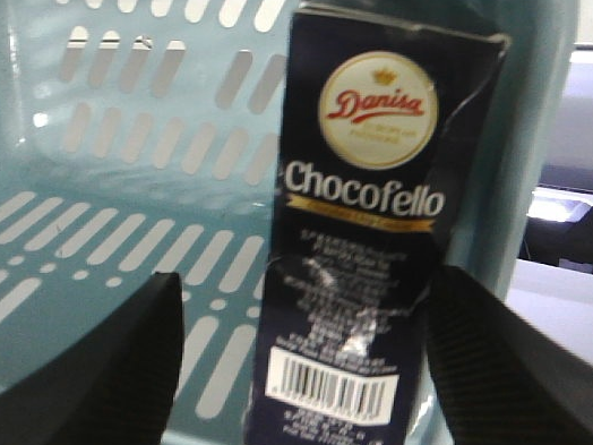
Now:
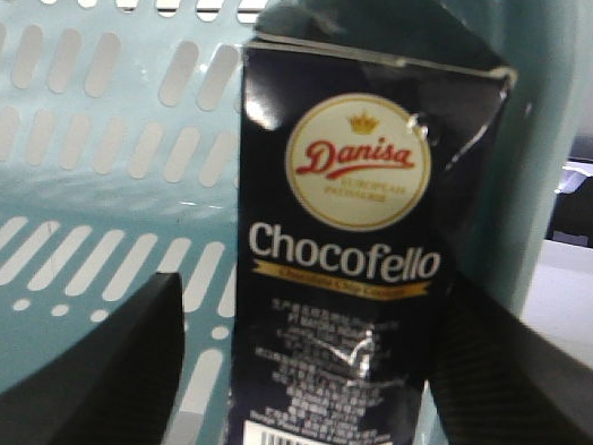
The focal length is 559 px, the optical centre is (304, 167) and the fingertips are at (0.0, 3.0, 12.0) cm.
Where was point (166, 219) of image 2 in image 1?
[213, 212]
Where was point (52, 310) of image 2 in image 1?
[107, 282]
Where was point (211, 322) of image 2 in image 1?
[247, 302]
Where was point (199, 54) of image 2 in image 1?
[253, 62]
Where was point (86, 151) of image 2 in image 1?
[146, 147]
